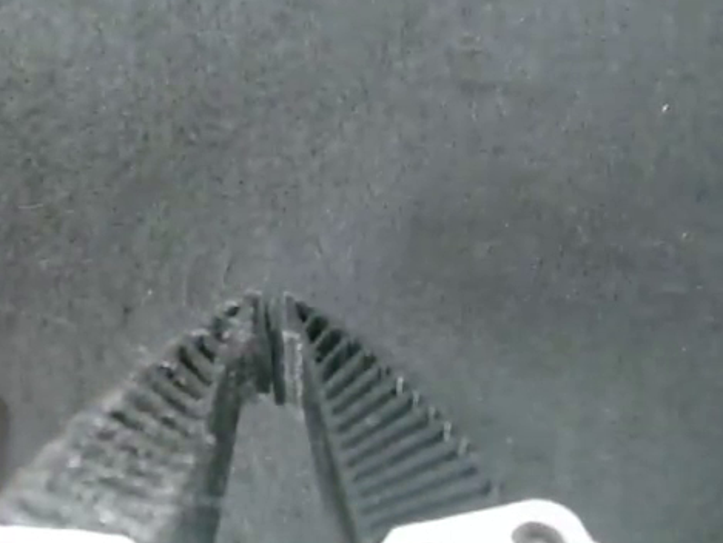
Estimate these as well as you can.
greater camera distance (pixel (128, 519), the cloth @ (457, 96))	the cloth @ (457, 96)
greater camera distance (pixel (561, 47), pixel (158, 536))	pixel (561, 47)
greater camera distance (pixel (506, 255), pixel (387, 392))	pixel (506, 255)
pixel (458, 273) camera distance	17 centimeters
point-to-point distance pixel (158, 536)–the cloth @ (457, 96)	12 centimeters
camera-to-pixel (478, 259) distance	17 centimeters
